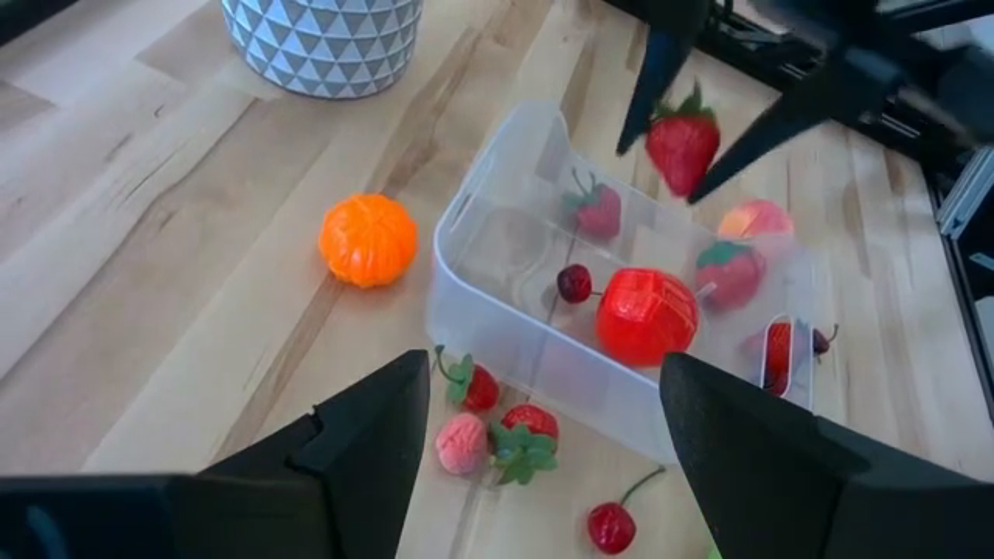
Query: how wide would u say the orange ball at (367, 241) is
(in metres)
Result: I'd say 0.052 m.
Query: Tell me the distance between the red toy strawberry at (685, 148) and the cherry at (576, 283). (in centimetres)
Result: Looks like 11.3 cm.
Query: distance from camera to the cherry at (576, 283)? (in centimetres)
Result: The cherry at (576, 283) sits about 31.1 cm away.
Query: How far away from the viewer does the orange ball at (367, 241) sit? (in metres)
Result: Close to 0.263 m.
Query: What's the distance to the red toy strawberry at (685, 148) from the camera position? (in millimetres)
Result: Looks like 221 mm.
